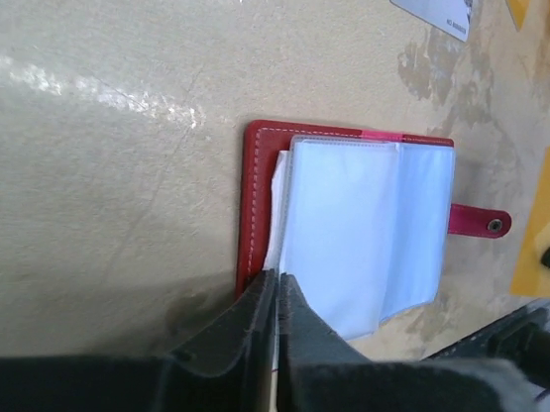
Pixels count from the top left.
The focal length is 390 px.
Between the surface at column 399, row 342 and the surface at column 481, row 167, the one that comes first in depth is the surface at column 399, row 342.
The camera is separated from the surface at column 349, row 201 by 158 mm.
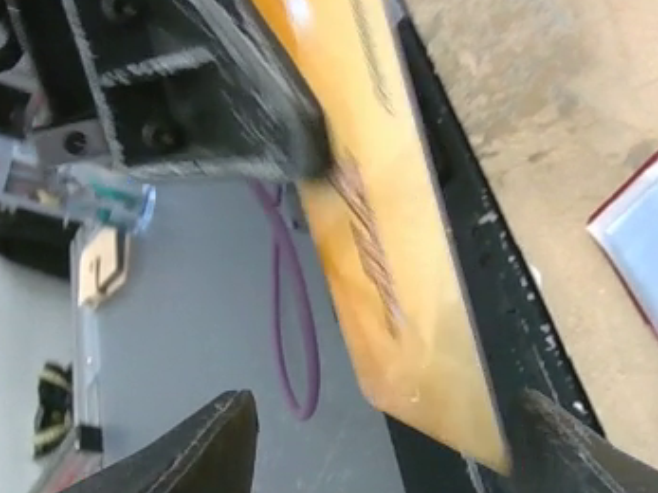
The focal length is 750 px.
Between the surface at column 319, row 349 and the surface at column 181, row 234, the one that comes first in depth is the surface at column 319, row 349.
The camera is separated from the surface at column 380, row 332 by 132 mm.
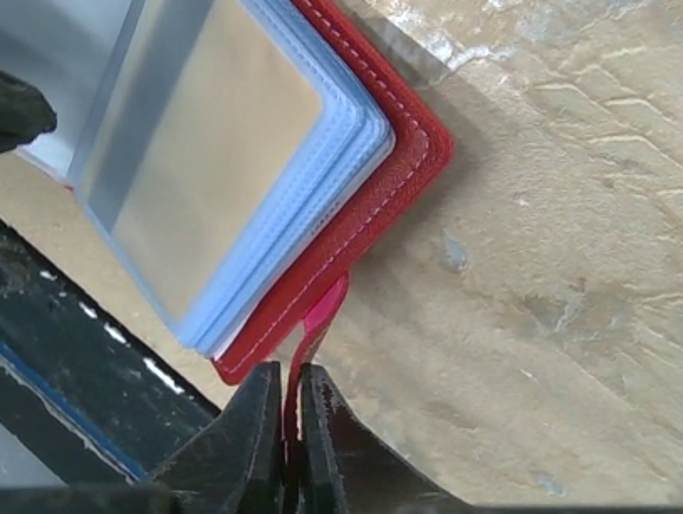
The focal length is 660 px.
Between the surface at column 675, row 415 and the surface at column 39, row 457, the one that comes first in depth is the surface at column 675, row 415.
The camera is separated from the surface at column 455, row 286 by 163 mm.
